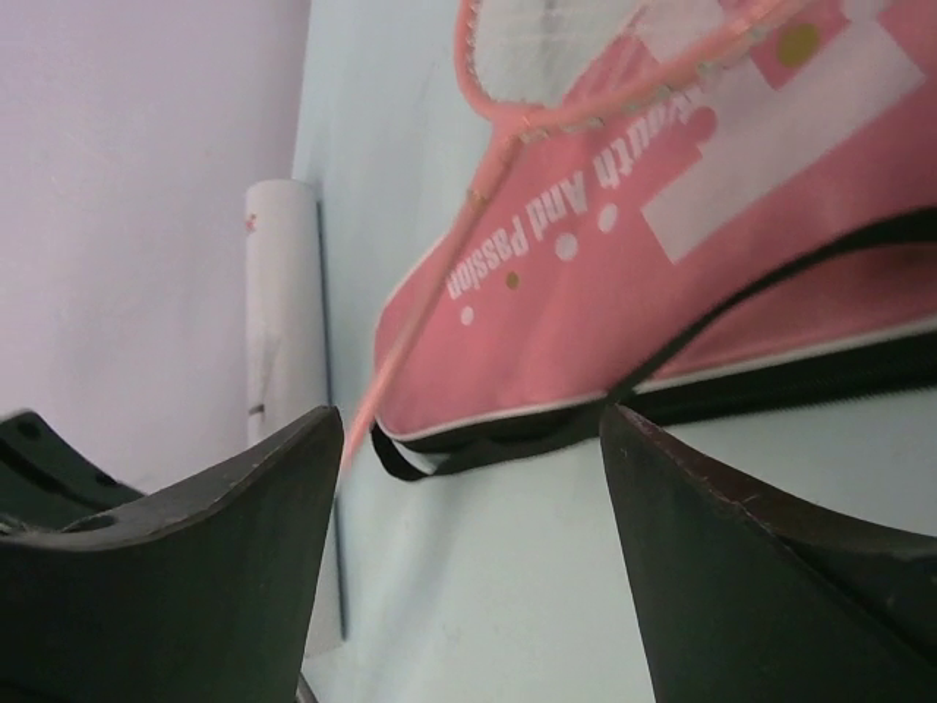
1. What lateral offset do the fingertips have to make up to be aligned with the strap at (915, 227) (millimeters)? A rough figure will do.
Right: 112 mm.
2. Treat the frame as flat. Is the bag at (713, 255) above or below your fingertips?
Above.
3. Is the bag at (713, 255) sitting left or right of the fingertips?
Right.
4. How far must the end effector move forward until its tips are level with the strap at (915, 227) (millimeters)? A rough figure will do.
33 mm.
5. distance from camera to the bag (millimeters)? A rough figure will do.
189 mm.
